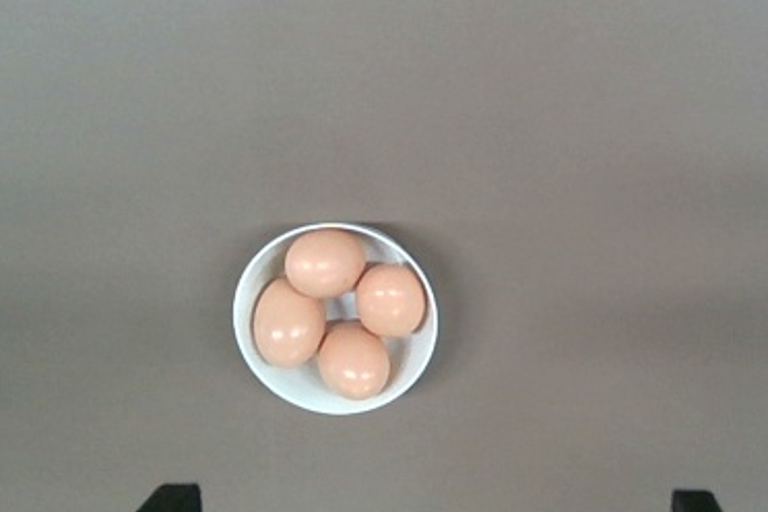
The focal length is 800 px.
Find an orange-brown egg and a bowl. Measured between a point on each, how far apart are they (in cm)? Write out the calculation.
Orange-brown egg: pixel (393, 300), depth ~ 46.6 cm
Bowl: pixel (300, 387), depth ~ 48.6 cm
Offset across the image ~ 8.1 cm
Depth offset = 48.6 - 46.6 = 2.0 cm
Total distance = sqrt(offset across the image**2 + depth offset**2) = sqrt(8.1**2 + 2.0**2) = 8.3 cm
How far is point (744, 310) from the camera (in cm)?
52.4
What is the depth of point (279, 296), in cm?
47.1
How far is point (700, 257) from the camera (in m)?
0.515
